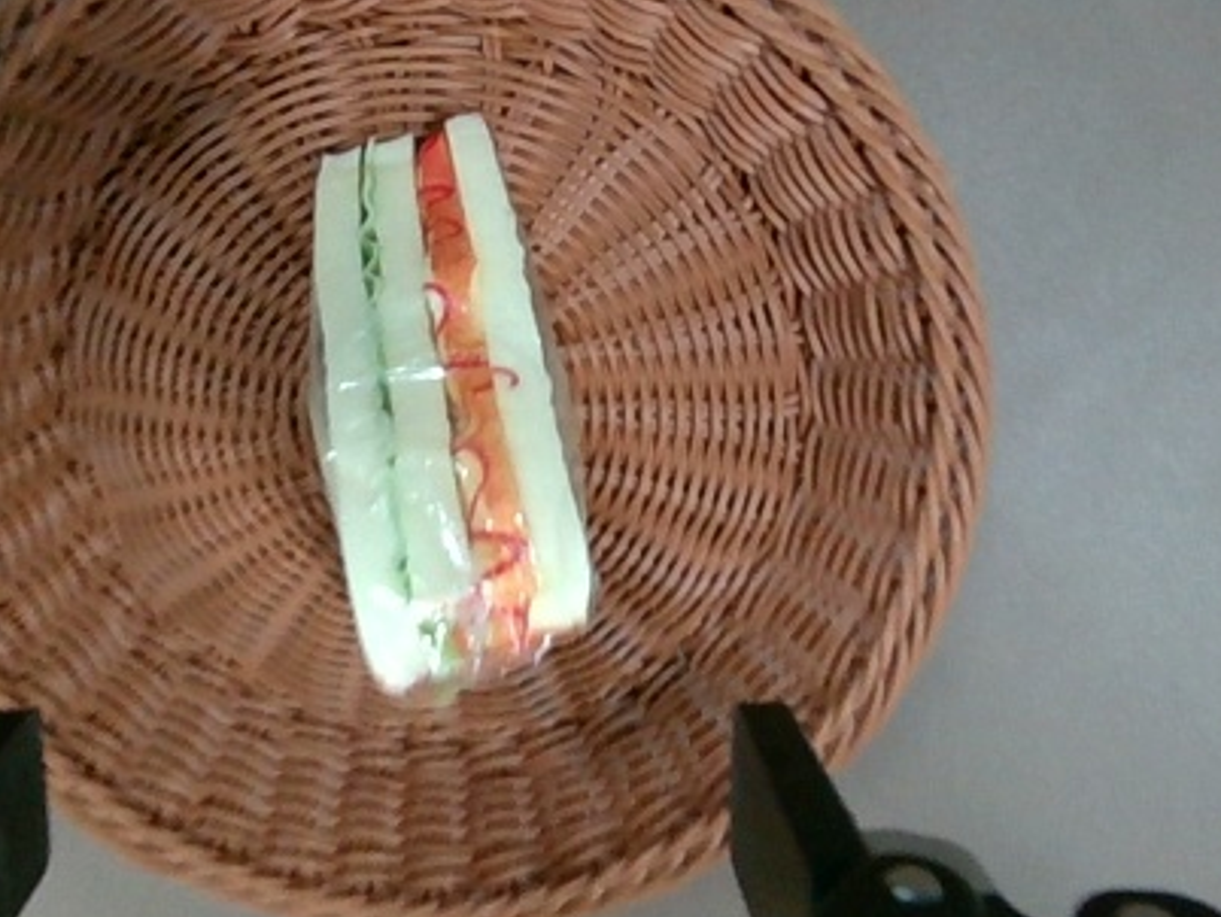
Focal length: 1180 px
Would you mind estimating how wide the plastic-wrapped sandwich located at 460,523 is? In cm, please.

5.3 cm.

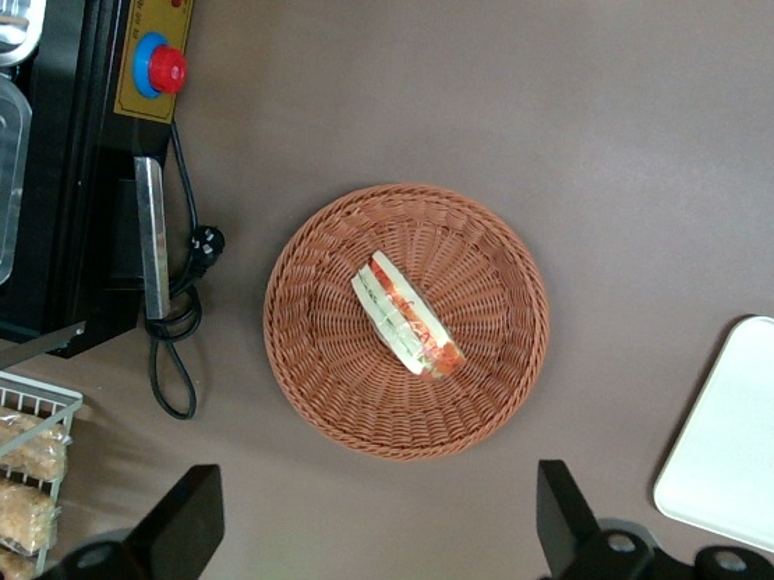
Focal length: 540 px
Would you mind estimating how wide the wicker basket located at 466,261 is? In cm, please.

29.0 cm.

